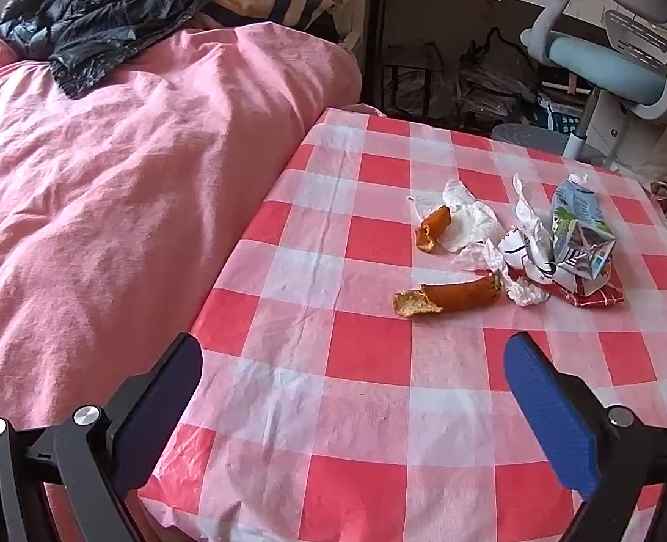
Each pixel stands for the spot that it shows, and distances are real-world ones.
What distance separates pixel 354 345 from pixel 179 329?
0.405 ft

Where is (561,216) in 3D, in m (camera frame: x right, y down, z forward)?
(0.201, -0.044, 0.286)

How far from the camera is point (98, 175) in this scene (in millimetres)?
287

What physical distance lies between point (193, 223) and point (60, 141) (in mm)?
206

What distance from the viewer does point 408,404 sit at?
22.7 cm

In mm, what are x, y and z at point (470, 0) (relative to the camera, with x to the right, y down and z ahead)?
(573, -1129, 1206)

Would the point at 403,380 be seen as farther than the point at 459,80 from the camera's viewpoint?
No

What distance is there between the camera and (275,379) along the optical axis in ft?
0.76

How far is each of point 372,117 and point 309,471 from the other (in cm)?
43.0

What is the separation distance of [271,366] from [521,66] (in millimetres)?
1642

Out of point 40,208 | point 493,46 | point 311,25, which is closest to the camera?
point 40,208

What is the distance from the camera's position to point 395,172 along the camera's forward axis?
15.61 inches

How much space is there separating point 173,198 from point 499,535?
342mm

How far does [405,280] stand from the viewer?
296 millimetres

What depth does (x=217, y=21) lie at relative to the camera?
1.771 feet

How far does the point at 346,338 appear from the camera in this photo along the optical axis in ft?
0.85

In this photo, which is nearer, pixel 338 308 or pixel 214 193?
pixel 338 308

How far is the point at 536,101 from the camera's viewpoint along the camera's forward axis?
4.183 feet

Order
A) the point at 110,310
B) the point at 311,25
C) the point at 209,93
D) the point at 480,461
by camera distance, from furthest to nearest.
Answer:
1. the point at 311,25
2. the point at 209,93
3. the point at 110,310
4. the point at 480,461

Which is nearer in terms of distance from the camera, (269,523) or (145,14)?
(269,523)

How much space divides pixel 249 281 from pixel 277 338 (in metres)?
0.06

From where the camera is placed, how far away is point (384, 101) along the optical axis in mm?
1337

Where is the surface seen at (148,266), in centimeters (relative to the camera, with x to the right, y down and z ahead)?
(-13.5, 0.0, 25.2)
